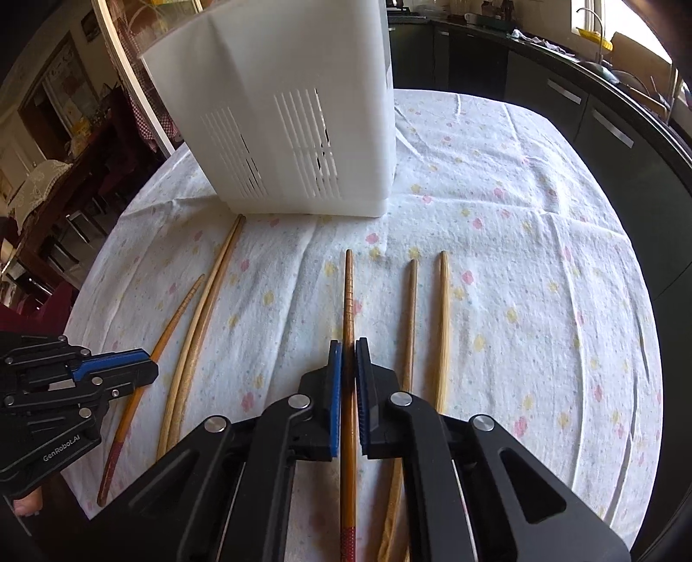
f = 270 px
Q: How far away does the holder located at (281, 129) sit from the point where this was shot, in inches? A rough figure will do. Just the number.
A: 5
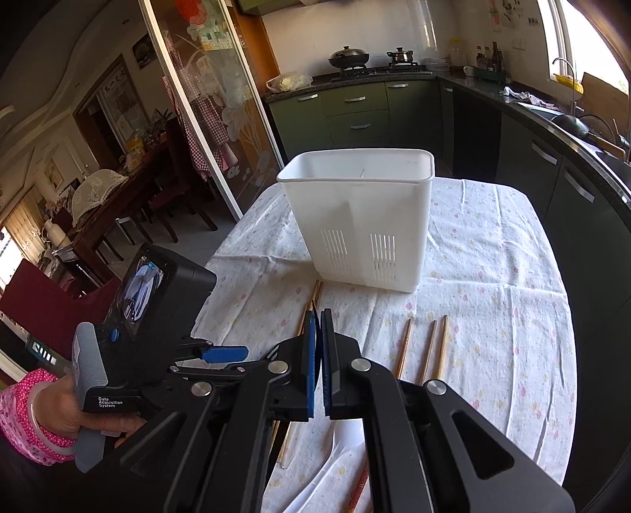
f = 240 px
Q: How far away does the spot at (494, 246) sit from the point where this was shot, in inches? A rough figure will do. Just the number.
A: 11
